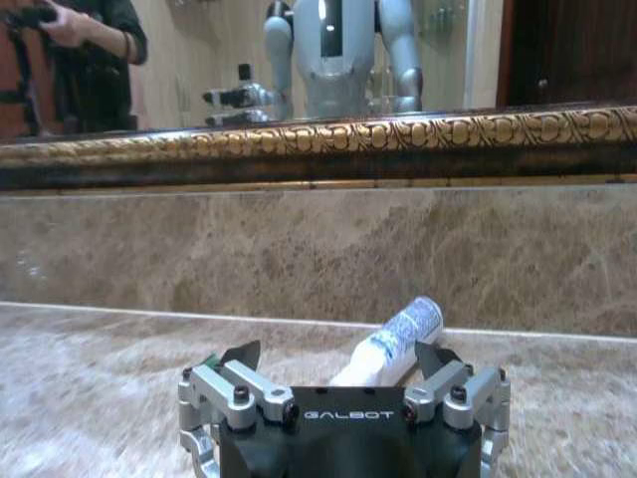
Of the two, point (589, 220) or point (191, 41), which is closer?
point (589, 220)

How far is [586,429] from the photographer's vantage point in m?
0.248

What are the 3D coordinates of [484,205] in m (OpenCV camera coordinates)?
(0.167, -0.030, 0.332)

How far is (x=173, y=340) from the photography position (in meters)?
0.387

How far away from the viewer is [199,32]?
2.433 m

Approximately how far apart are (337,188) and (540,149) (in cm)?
20.0

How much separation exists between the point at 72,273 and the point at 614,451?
24.21 inches

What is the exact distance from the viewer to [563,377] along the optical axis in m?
0.291

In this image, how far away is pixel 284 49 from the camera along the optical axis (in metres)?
1.181

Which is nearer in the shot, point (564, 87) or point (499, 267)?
point (499, 267)

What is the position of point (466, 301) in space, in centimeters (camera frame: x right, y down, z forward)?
(15.7, 4.6, 35.2)

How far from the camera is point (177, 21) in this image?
221.3cm

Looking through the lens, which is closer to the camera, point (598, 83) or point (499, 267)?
point (499, 267)

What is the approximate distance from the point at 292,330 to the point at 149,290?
0.206m

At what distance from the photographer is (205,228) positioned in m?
0.404

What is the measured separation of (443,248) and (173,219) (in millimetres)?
325

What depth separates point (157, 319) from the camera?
42.9cm
